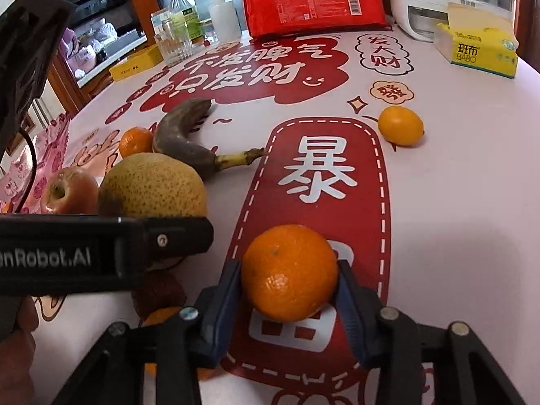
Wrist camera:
1. Relative to the orange at pixel (290, 270), where is the yellow tissue box at pixel (145, 59) along the camera's left/right, up/down and forward/back axes?
(1) left: 38 cm, up: 40 cm, forward: 41 cm
(2) right: 38 cm, down: 40 cm, forward: 41 cm
(3) right: 38 cm, up: 40 cm, forward: 41 cm
(4) left: 38 cm, down: 40 cm, forward: 41 cm
1
2. So the gripper opens to 5.7 cm. Is the orange at pixel (290, 270) narrow enough for it?
(1) No
(2) Yes
2
